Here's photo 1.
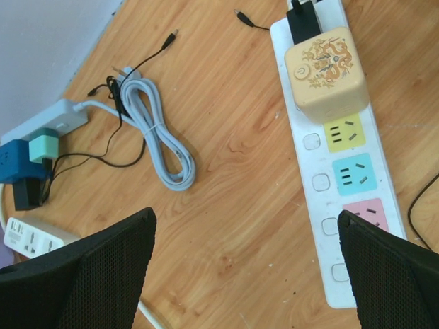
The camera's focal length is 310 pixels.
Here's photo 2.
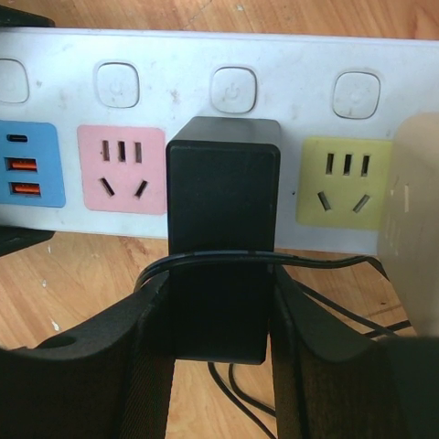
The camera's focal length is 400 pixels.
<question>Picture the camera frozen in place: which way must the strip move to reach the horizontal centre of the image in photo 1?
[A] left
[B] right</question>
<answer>[A]</answer>
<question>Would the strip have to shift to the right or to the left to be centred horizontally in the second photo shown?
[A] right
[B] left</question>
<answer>[B]</answer>
